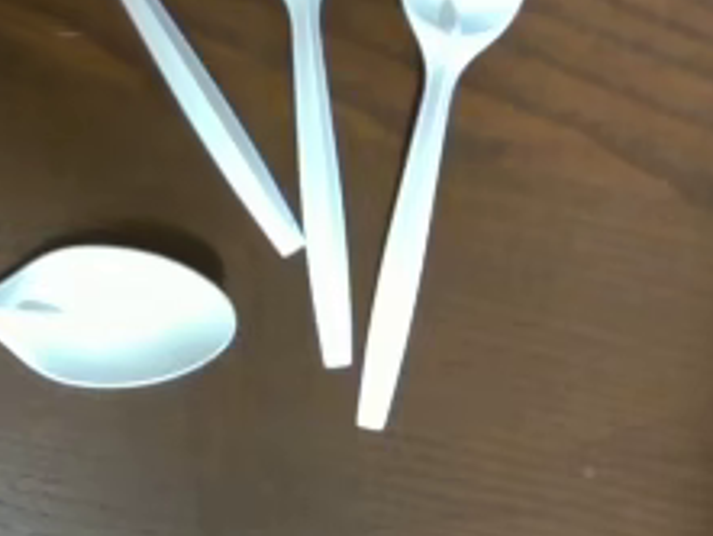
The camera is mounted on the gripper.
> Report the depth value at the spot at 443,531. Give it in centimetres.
30.6 cm
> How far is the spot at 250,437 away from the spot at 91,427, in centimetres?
4.4 cm
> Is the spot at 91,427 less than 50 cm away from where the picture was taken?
yes
